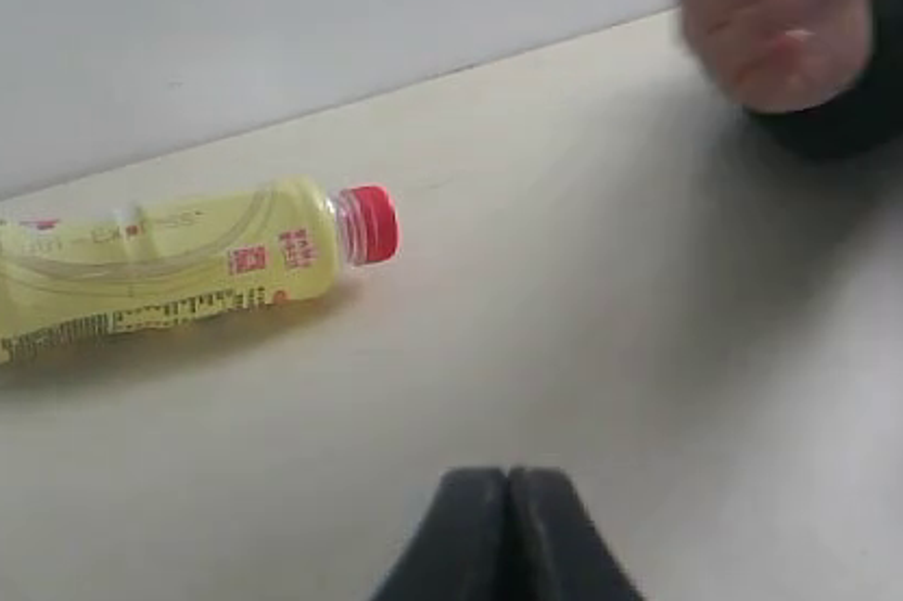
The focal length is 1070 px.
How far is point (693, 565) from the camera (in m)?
0.404
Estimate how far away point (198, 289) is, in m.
0.491
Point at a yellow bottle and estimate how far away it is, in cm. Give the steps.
Pixel: (153, 265)
Edge pixels: (169, 202), (192, 321)
Span in the image = √((192 − 169)² + (321 − 202)²) = 121 px
Real span ≈ 5.6 cm
Distance = focal length × real span ÷ span in the image = 1070 × 5.6 ÷ 121 = 49.5 cm
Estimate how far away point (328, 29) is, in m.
0.737
